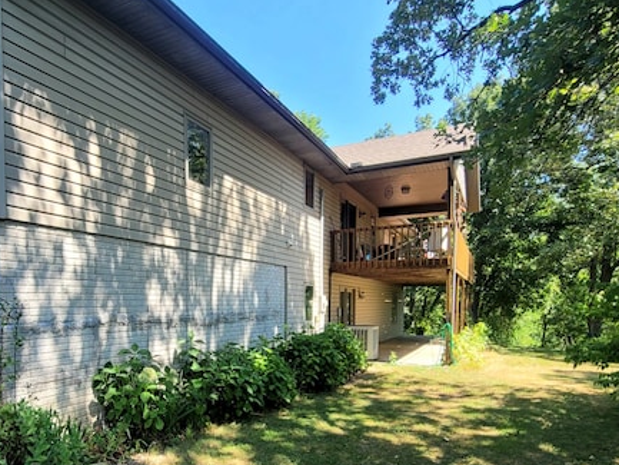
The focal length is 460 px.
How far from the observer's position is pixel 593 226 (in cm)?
1746

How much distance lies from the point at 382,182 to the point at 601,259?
13.2 m

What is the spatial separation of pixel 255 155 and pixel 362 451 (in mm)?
6152

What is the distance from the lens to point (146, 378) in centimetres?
553

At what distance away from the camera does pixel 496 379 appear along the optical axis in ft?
33.2

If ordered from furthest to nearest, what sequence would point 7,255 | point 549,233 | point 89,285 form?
point 549,233, point 89,285, point 7,255

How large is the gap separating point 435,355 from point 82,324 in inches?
440

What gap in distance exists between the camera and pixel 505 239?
22503 mm

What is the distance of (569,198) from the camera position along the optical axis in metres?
21.0

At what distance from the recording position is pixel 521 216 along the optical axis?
2287cm

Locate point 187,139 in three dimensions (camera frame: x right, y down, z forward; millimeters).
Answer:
(-1984, -1522, 7553)

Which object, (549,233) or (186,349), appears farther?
(549,233)

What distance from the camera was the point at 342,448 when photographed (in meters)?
5.45

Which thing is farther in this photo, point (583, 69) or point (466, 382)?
point (466, 382)

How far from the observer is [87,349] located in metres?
5.51

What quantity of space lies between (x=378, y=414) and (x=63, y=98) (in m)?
6.12

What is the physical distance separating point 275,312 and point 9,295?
19.9ft

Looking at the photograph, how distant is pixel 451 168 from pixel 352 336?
5129mm

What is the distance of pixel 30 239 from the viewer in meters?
4.91

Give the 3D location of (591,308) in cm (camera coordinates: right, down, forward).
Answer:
(407, 110, 643)

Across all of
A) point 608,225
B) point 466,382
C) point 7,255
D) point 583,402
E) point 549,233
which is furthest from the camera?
point 549,233

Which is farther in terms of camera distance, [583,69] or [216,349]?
[216,349]

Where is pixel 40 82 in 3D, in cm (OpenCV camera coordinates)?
(-295, -165, 512)
